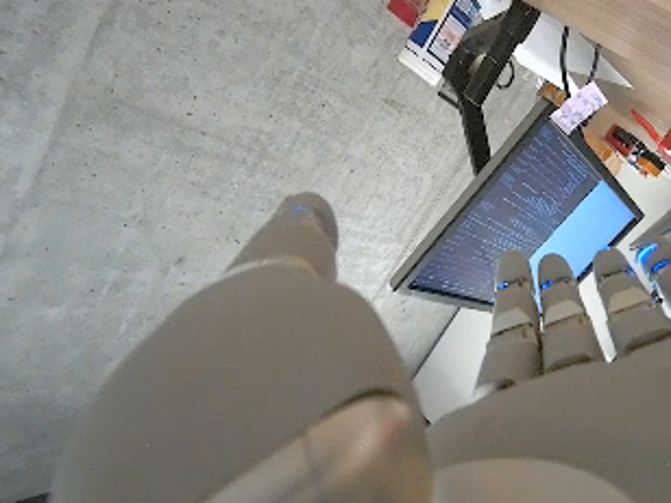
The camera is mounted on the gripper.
distance from camera to the spot at pixel (x=236, y=53)?
=> 1.11 meters or so.
distance from camera to the spot at pixel (x=373, y=42)?
=> 1.27 meters or so.
distance from camera to the spot at pixel (x=216, y=247)?
=> 1.39 meters or so.
distance from camera to the spot at pixel (x=251, y=59)?
=> 1.14 meters or so.
distance from camera to the spot at pixel (x=35, y=321)?
=> 1.24 meters or so.
